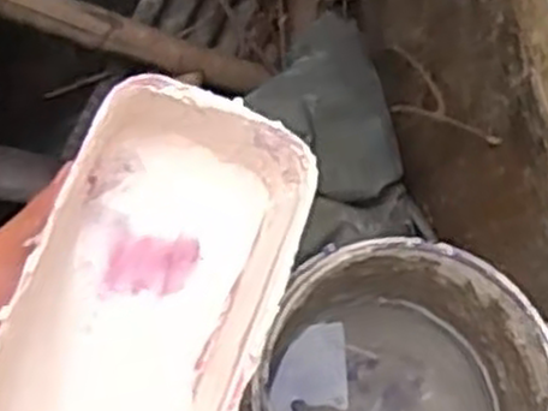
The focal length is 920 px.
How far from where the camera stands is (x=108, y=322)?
0.483 m

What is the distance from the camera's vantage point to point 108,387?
0.479m

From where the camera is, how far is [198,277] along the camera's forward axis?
19.66 inches

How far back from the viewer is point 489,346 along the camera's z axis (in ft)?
2.190

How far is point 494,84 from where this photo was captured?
3.224 feet

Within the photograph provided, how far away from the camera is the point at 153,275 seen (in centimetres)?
48.7

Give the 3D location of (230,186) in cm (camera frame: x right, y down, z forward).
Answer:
(-2.6, -1.1, 53.8)

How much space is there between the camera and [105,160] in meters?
0.486

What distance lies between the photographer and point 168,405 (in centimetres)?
48.6

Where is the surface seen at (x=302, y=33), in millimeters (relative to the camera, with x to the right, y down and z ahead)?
(46, -289, 1527)

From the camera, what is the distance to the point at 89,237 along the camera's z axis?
1.618 feet
